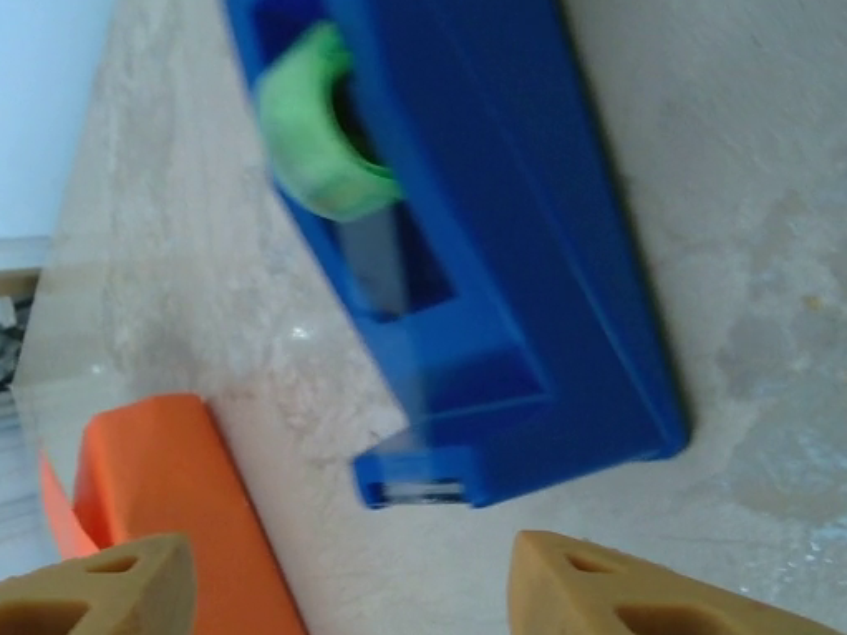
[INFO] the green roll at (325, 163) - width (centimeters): 2.1
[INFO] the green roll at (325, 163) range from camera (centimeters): 13.9
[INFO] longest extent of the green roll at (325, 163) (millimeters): 39
